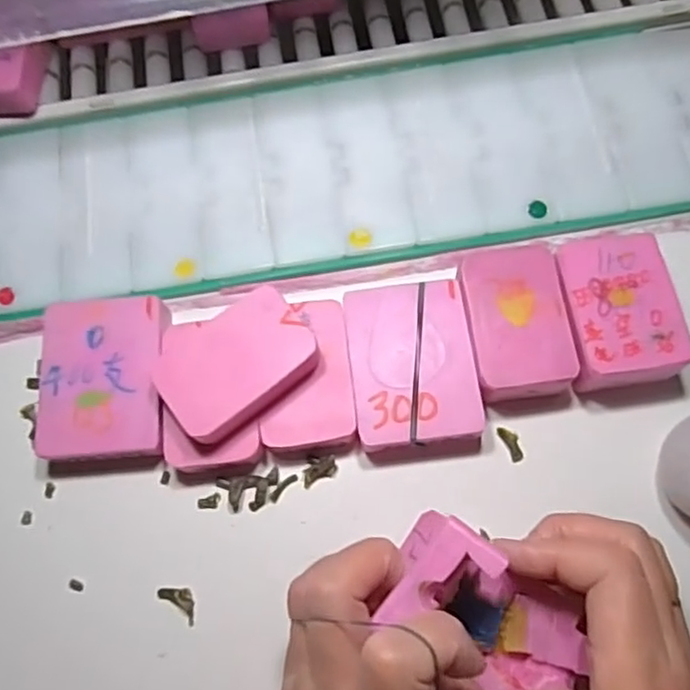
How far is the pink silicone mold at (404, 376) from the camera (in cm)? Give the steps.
Edges: (401, 284), (424, 443)
Actual span ≈ 7.9 cm
Span in pixels = √((424 − 401)² + (443 − 284)²) = 161 px
Focal length ≈ 640 px
Depth = focal length × actual span ÷ span in pixels = 640 × 7.9 ÷ 161 = 31.4 cm
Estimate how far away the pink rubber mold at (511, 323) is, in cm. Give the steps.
Edges: (505, 247), (534, 396)
Actual span ≈ 7.4 cm
Span in pixels = √((534 − 505)² + (396 − 247)²) = 152 px
Depth = focal length × actual span ÷ span in pixels = 640 × 7.4 ÷ 152 = 31.2 cm
